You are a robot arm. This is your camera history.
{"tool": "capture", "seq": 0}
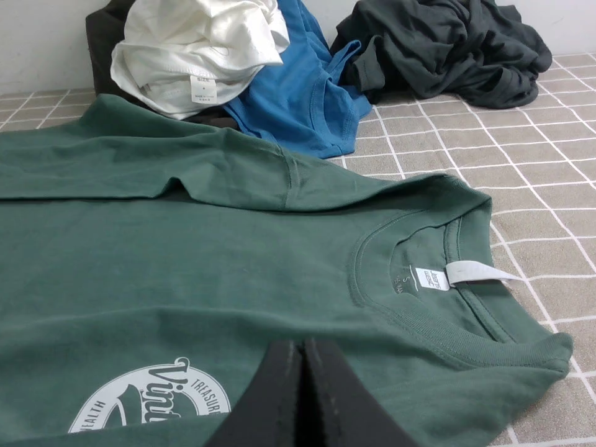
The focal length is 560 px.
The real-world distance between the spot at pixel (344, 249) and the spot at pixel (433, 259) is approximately 2.4 inches.
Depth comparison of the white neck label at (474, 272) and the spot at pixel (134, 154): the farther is the spot at pixel (134, 154).
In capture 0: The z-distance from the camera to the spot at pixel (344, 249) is 15.8 inches.
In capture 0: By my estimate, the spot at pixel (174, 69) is 21.2 inches from the camera.
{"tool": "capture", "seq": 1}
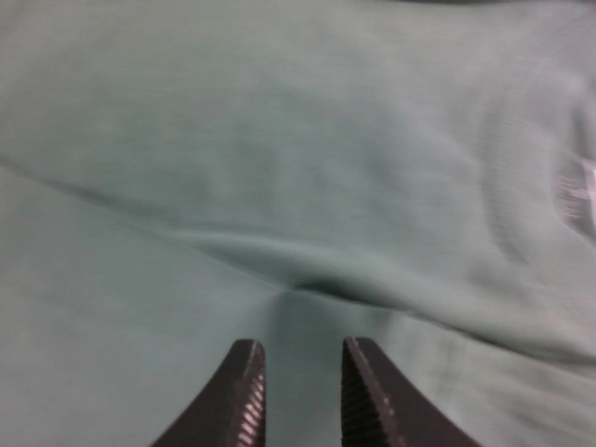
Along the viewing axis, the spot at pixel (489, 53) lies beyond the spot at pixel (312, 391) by 1.4 inches.
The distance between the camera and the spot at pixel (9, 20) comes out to 10.1 inches.
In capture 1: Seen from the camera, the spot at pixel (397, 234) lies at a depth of 9.0 inches.
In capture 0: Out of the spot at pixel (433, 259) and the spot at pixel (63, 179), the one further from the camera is the spot at pixel (63, 179).
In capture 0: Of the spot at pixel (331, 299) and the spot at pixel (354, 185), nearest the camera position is the spot at pixel (331, 299).
